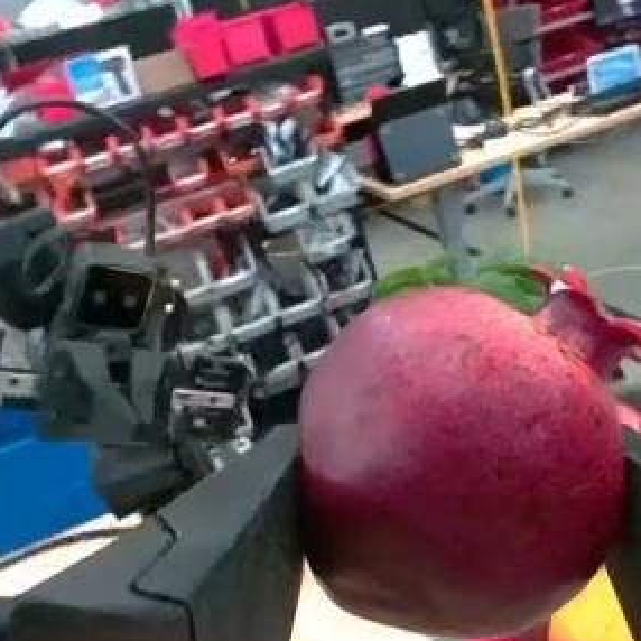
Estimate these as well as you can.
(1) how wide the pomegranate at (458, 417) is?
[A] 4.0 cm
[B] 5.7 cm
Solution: A
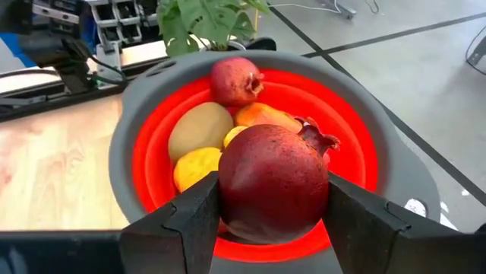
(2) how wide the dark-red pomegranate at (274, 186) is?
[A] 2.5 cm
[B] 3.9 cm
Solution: B
